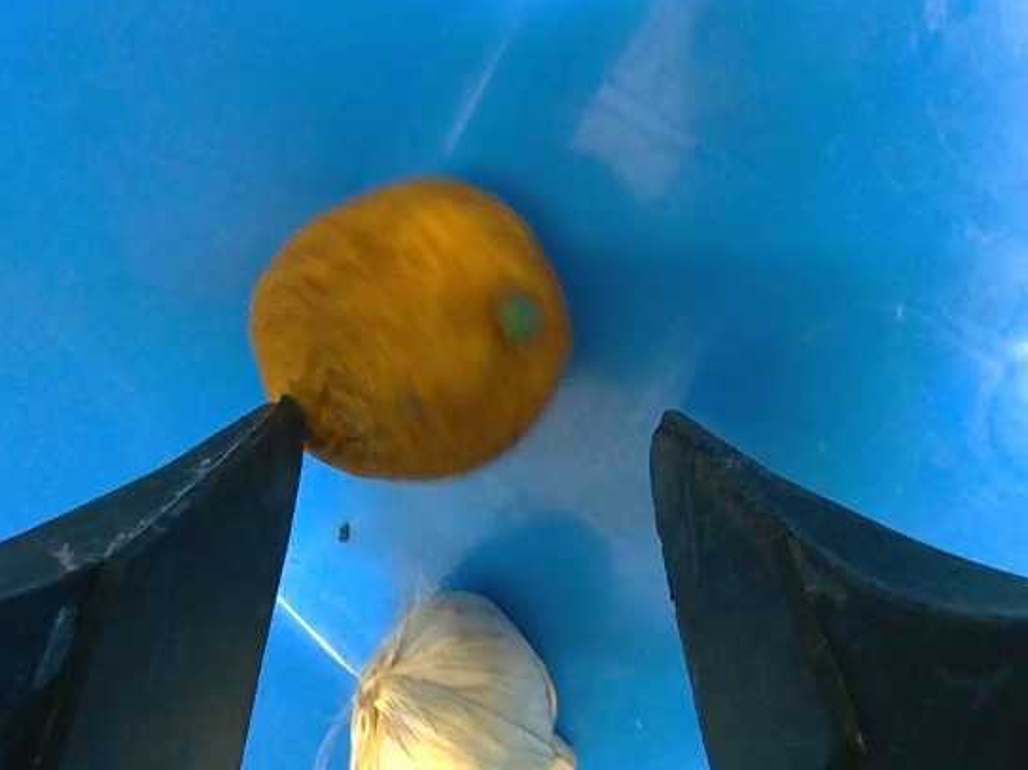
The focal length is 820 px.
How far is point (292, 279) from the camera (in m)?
0.145
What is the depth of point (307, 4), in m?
0.170
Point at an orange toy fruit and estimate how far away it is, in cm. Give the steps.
Position in the image: (411, 320)
Edge pixels: (341, 204), (481, 464)
Size in the image = sqrt((481 - 341)**2 + (464 - 204)**2) = 295 px
Physical size ~ 5.3 cm
Distance = focal length * physical size / size in the image = 820 * 5.3 / 295 = 14.7 cm
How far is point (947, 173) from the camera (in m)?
0.127
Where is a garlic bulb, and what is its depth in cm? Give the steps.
Position in the image: (455, 702)
Edge pixels: (360, 681), (549, 681)
Size in the image = 549 - 360 = 189 px
Physical size ~ 4.1 cm
Distance = focal length * physical size / size in the image = 820 * 4.1 / 189 = 17.8 cm
